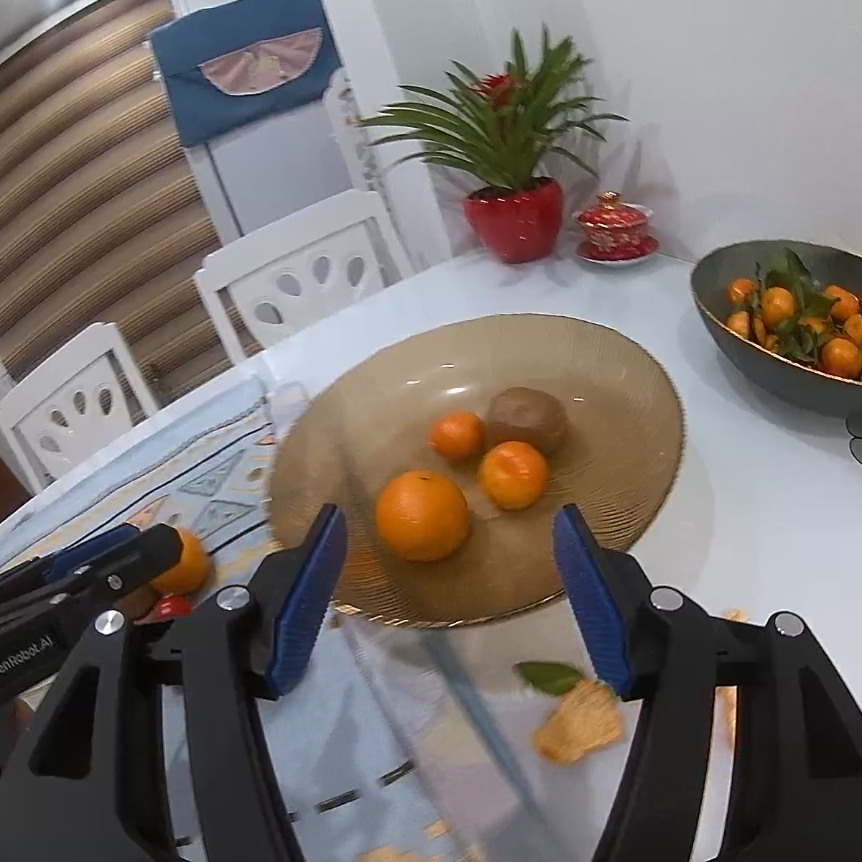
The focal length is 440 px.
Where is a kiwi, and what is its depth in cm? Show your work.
Pixel: (529, 419)
Endpoints: (487, 413), (567, 426)
Size in the image = √((567 - 487)² + (426 - 413)²) = 81 px
True size ≈ 5.8 cm
Depth = focal length × true size / size in the image = 440 × 5.8 / 81 = 31.5 cm
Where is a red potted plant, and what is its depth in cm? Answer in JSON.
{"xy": [515, 220], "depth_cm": 59.4}
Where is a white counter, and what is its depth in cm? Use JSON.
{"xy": [770, 518], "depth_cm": 22.6}
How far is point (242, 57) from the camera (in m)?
0.793
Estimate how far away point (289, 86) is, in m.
0.900
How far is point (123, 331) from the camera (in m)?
1.507
